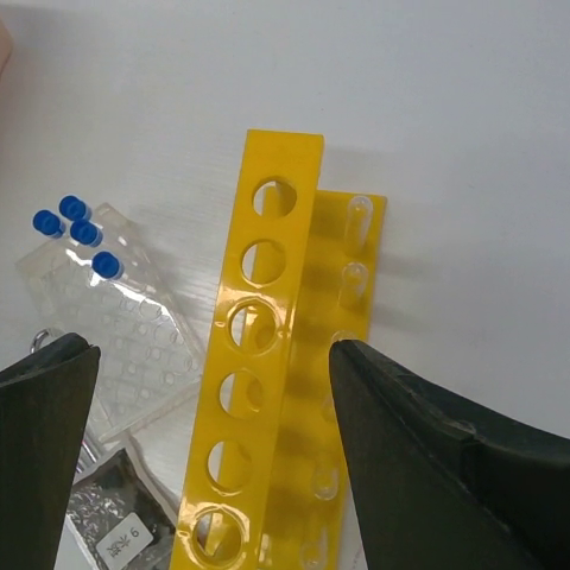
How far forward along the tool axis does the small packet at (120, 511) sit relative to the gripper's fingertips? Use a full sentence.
The forward distance from the fingertips along the gripper's axis to the small packet at (120, 511) is 12 millimetres.
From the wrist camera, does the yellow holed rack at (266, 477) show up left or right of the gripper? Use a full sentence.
Relative to my fingers, the yellow holed rack at (266, 477) is on my right.
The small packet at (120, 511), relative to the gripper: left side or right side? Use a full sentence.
In the photo, the small packet at (120, 511) is found to the left of the gripper.
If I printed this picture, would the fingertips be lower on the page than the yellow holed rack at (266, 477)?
No.
